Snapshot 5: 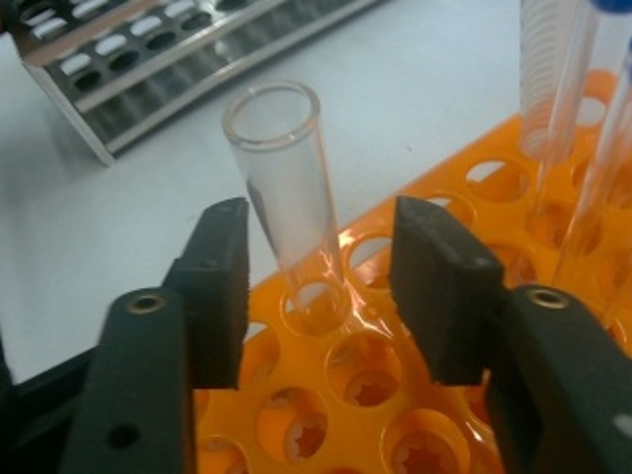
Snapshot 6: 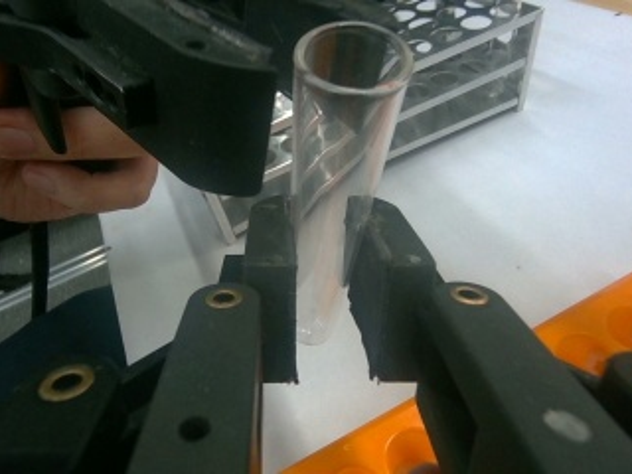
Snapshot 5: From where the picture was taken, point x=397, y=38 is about 0.27 meters away.
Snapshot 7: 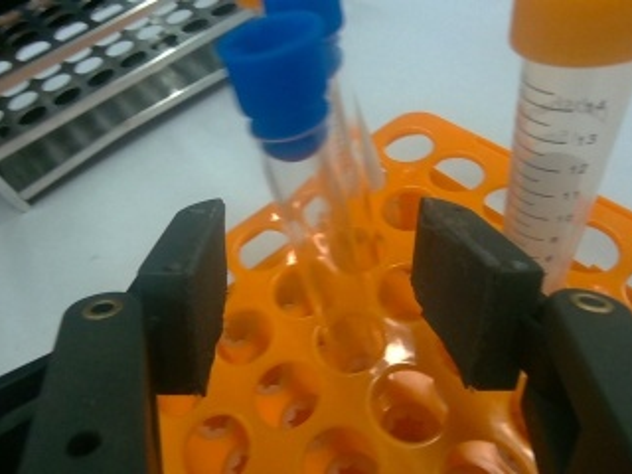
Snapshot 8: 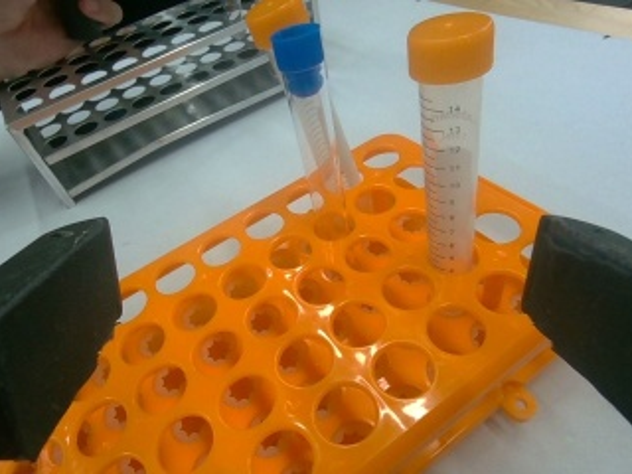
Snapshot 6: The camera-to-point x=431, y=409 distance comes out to 0.08 meters.
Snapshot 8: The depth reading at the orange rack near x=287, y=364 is 0.15 meters.
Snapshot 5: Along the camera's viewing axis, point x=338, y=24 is 0.28 meters out.
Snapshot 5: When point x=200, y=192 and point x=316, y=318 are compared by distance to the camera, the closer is point x=316, y=318.
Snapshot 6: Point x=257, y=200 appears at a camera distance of 0.29 meters.
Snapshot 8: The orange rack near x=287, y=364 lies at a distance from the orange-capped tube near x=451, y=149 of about 0.09 meters.
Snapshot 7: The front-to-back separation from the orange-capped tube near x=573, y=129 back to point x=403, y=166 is 0.09 meters.
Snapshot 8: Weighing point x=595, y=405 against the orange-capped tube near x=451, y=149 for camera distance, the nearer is the orange-capped tube near x=451, y=149.
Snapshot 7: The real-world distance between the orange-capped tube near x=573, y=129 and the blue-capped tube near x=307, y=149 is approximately 0.04 meters.
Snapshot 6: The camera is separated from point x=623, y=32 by 0.39 meters.
